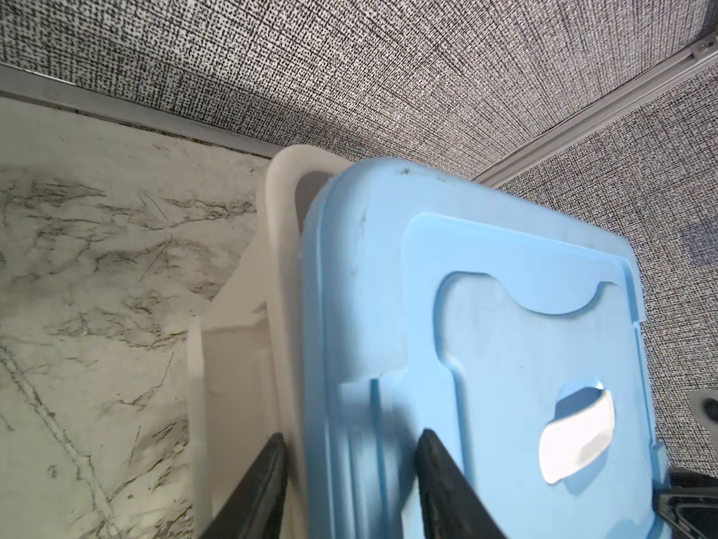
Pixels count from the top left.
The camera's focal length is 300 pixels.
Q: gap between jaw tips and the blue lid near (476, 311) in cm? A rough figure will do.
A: approx. 7 centimeters
